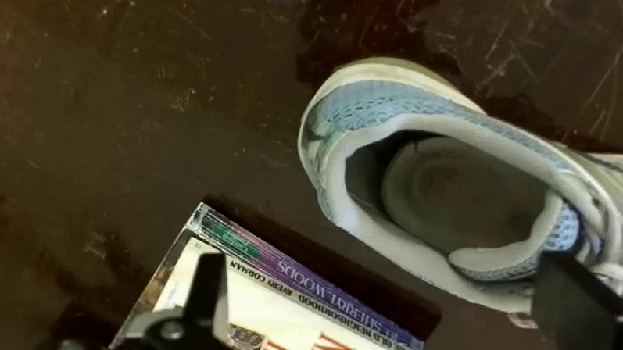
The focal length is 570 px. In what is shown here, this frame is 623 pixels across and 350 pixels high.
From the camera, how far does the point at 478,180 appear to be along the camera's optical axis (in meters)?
0.286

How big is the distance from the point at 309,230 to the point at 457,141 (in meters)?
0.116

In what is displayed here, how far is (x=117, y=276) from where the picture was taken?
1.245 feet

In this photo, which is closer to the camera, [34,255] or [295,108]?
[295,108]

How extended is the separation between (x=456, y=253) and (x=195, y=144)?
167mm

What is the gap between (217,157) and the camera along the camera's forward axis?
1.123 feet

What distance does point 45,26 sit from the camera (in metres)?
0.327

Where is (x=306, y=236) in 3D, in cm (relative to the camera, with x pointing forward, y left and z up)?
(35.4, 0.4, -3.8)

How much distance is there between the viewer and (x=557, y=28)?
0.303 m

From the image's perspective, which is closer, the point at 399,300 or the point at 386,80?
the point at 386,80

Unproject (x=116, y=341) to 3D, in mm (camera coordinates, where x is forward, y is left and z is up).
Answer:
(373, 131, -112)

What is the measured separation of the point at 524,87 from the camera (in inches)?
12.32

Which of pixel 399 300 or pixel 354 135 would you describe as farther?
pixel 399 300

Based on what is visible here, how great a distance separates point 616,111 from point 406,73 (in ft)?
0.383

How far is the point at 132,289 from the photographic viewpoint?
382 mm

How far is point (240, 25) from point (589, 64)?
184 mm

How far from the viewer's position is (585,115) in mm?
315

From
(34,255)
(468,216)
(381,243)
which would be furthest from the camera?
(34,255)

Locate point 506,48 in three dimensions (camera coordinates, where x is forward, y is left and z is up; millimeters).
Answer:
(308, -101, 66)

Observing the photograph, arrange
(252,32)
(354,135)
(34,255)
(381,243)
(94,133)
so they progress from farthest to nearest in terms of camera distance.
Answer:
(34,255) > (94,133) > (252,32) > (381,243) > (354,135)

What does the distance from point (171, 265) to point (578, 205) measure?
220mm

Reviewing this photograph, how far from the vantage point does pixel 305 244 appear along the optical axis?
0.356 meters

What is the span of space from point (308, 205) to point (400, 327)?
99 millimetres
